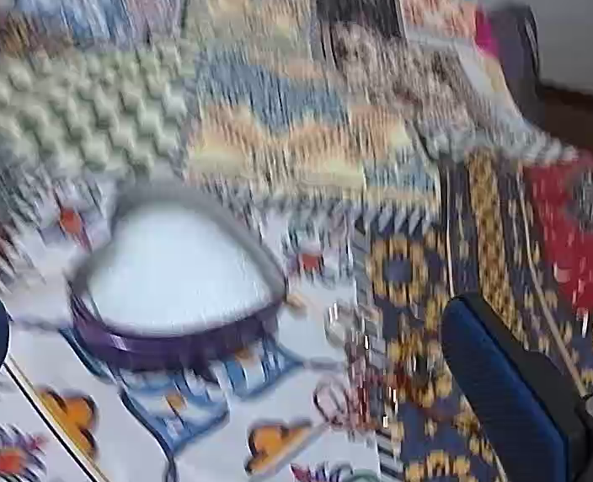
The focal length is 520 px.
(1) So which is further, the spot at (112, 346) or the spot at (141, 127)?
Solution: the spot at (141, 127)
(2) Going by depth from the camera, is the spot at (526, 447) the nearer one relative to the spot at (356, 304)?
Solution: yep
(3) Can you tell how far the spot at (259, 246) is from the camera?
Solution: approximately 26.2 cm
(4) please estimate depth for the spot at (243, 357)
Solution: approximately 25.1 cm
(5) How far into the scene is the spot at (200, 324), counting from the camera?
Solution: approximately 22.9 cm
